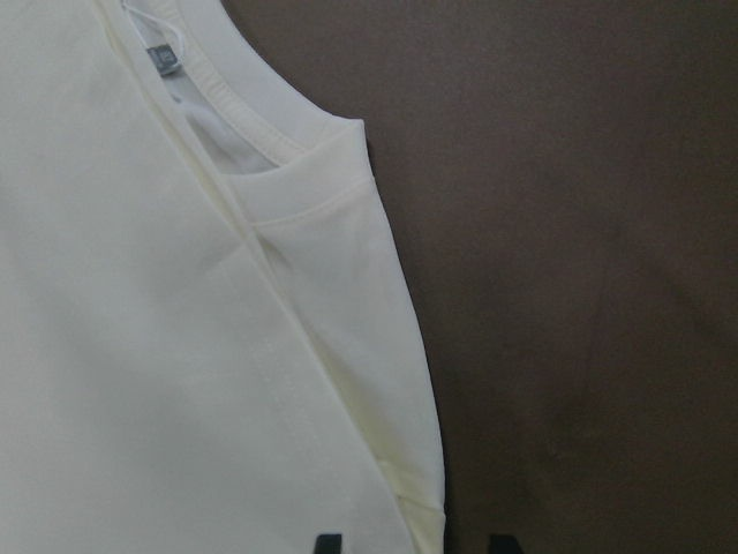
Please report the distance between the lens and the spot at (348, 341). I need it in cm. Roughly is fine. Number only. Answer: 19
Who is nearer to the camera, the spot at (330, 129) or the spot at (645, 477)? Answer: spot at (645, 477)
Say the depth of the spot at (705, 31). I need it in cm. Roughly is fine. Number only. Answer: 18
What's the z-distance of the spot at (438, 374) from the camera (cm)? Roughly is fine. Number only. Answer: 18
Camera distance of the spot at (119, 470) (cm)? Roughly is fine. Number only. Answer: 21
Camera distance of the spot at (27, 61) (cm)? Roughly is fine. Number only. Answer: 25
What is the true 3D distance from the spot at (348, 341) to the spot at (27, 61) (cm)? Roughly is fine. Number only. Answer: 21
